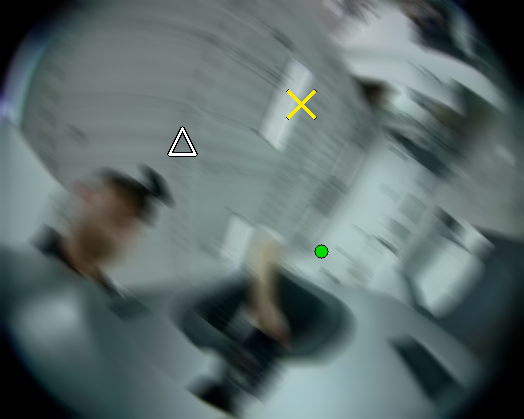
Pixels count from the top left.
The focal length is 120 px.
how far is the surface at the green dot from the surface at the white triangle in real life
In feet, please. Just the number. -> 19.7
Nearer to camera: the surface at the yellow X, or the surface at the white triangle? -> surface at the white triangle
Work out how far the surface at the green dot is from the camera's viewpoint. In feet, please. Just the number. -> 16.9
